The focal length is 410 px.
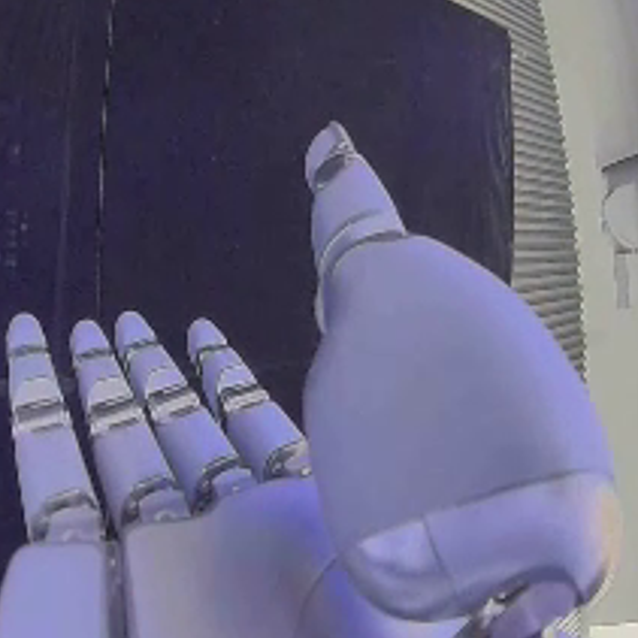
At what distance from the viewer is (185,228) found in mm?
807

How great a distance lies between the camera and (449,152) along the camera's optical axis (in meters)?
1.027

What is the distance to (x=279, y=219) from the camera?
886mm

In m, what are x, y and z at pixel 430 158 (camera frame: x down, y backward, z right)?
(-0.332, -1.006, 0.295)

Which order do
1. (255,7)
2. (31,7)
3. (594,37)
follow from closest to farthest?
1. (31,7)
2. (255,7)
3. (594,37)

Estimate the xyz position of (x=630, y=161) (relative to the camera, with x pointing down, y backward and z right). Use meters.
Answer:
(-0.583, -1.641, 1.596)

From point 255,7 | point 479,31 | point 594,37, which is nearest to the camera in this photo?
point 255,7

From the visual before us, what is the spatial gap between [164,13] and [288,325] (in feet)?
2.011

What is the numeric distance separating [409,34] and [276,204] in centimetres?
54.3

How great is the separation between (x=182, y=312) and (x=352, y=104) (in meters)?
0.556

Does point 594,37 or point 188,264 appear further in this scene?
point 594,37

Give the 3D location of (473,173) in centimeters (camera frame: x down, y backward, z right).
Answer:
(-31.6, -105.3, 43.2)

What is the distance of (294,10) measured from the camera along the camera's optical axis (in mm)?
835

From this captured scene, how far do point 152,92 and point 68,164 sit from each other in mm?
209

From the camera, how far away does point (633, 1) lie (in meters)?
1.843

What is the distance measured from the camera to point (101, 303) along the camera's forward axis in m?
0.755

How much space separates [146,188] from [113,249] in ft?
0.388

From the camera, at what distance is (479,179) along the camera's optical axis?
1059 millimetres

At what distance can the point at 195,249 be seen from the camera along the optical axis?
821 millimetres

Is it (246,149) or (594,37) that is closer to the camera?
(246,149)

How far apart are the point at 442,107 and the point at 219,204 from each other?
664mm

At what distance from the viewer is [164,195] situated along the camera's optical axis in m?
0.780
